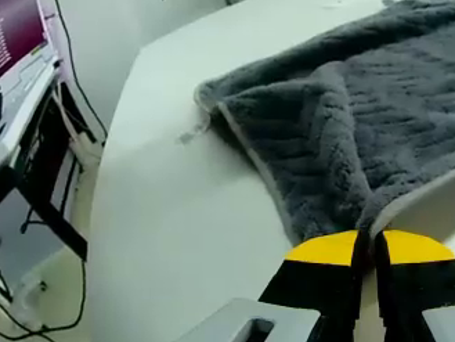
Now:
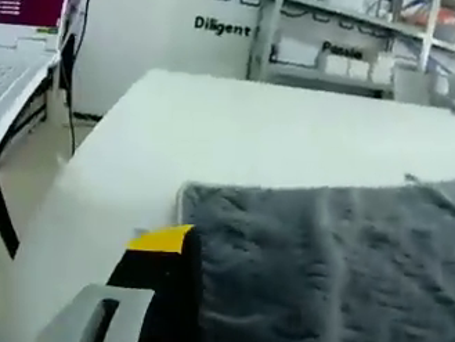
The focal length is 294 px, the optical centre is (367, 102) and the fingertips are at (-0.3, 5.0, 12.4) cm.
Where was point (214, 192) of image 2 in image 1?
[223, 79]
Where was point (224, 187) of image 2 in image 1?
[231, 72]
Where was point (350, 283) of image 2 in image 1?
[349, 68]
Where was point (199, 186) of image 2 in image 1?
[210, 82]
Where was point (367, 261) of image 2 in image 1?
[360, 54]
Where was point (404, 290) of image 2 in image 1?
[395, 61]
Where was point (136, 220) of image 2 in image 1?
[170, 135]
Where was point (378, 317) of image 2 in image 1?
[375, 83]
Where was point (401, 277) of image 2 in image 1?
[391, 54]
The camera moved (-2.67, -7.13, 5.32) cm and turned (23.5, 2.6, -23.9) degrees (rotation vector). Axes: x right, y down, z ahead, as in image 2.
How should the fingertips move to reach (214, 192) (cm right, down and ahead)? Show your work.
Same point in image 1: (223, 79)
Lens distortion: too large to triangulate
Depth ~ 26.7 cm
Right of the camera ~ -16.0 cm
Down from the camera ~ 9.4 cm
From the fingertips = (right, down, depth) - fingertips = (-16.0, 9.4, 26.7) - (-0.3, 5.0, 12.4) = (-15.7, 4.4, 14.3) cm
Between the fingers? no
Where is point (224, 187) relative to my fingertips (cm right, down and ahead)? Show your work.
Same point in image 1: (231, 72)
Lens distortion: too large to triangulate
Depth ~ 28.3 cm
Right of the camera ~ -15.5 cm
Down from the camera ~ 9.2 cm
From the fingertips = (right, down, depth) - fingertips = (-15.5, 9.2, 28.3) - (-0.3, 5.0, 12.4) = (-15.2, 4.2, 15.9) cm
Between the fingers? no
